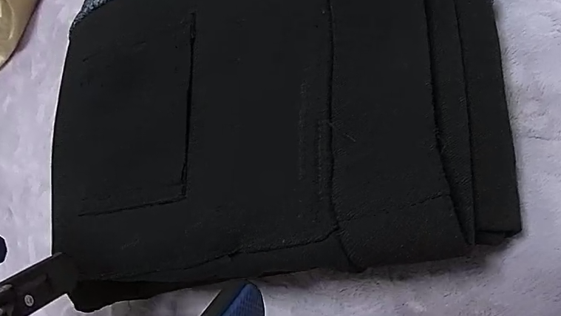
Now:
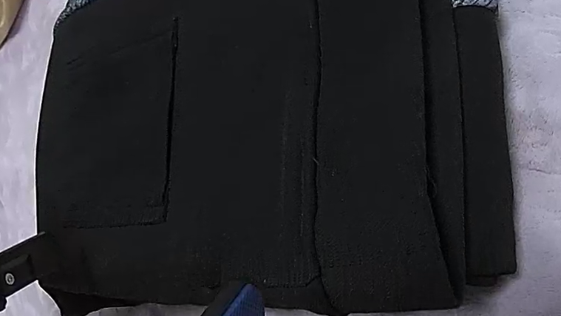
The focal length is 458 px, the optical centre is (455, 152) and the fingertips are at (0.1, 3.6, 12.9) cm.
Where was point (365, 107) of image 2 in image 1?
[376, 79]
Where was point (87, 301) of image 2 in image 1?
[102, 287]
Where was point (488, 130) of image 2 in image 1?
[490, 100]
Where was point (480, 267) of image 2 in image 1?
[488, 223]
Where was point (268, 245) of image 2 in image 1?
[287, 209]
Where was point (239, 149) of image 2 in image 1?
[258, 125]
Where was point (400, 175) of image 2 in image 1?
[412, 135]
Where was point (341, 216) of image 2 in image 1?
[357, 175]
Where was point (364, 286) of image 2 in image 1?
[380, 238]
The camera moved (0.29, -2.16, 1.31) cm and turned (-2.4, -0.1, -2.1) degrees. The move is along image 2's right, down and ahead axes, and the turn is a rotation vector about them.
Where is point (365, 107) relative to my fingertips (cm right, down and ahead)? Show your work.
Same point in image 1: (376, 79)
Lens distortion: small
Without the rotation = (376, 79) rotated by (2.4, 0.1, 2.1) degrees = (379, 56)
Disparity in y = 56 - 107 = -51 px
Pixels from centre = 56 - 152 = -96 px
Depth = (focal length · move down - pixels from centre · move ahead) / disparity = (458 · (-2.16) - (-96) · 1.31) / (-51) = (-989.28 - (-125.76)) / (-51) = -863.52 / (-51) = 16.9 cm
Right of the camera = (x - centre x) · depth / focal length = (365 - 455) · 16.9 / 458 = -3.3 cm
Down from the camera = (y - centre y) · depth / focal length = (107 - 152) · 16.9 / 458 = -1.7 cm
Offset = (right, down, depth) - fingertips = (-3.3, -1.7, 16.9) - (0.1, 3.6, 12.9) = (-3.4, -5.3, 4.0) cm
If I closed now, would that point be between the fingertips? no
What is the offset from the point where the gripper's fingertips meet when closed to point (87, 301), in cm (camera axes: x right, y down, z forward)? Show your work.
Same point in image 1: (102, 287)
Lens distortion: too large to triangulate
Estimated depth ≈ 19.7 cm
Right of the camera ≈ -22.1 cm
Down from the camera ≈ 8.9 cm
Offset = (right, down, depth) - fingertips = (-22.1, 8.9, 19.7) - (0.1, 3.6, 12.9) = (-22.2, 5.3, 6.8) cm
If I closed now, would that point be between the fingertips? no
